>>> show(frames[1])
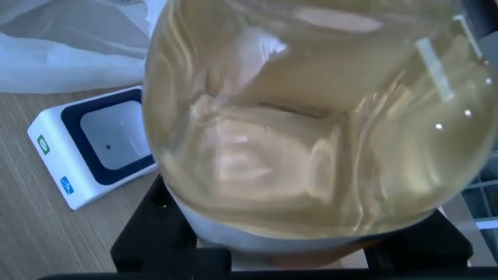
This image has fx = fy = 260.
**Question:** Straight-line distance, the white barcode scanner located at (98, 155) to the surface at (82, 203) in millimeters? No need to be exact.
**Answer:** ~48 mm

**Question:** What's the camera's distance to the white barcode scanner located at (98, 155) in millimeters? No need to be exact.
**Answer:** ~254 mm

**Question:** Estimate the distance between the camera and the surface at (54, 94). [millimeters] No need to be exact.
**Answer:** ~287 mm

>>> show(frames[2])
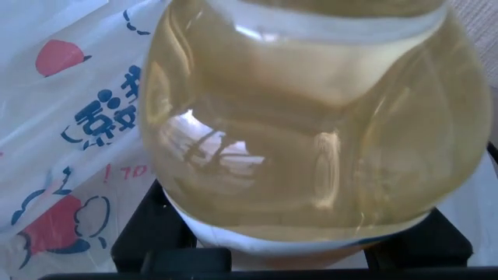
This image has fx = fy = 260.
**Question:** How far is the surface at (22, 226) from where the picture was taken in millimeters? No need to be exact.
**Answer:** ~140 mm

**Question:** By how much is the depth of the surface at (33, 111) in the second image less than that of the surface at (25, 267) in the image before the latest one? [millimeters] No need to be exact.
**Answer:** 81 mm

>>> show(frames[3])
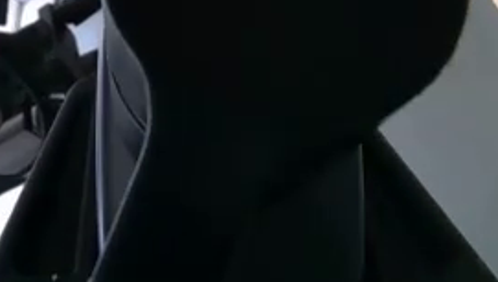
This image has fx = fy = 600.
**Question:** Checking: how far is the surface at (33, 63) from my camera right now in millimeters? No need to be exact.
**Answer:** ~522 mm

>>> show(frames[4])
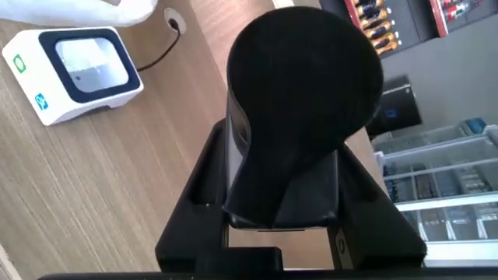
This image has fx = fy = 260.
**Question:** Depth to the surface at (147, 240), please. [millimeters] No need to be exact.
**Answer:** ~368 mm

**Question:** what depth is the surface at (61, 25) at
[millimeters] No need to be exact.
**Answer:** ~321 mm

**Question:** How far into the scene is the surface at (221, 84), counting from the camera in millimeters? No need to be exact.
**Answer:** ~621 mm

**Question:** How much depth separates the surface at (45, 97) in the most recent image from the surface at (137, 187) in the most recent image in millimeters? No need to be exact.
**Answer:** ~96 mm

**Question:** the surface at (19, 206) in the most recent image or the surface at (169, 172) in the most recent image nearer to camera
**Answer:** the surface at (19, 206) in the most recent image

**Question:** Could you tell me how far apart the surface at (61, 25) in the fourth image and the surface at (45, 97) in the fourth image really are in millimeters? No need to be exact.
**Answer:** ~107 mm

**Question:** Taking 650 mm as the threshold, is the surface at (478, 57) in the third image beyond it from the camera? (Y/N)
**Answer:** Y

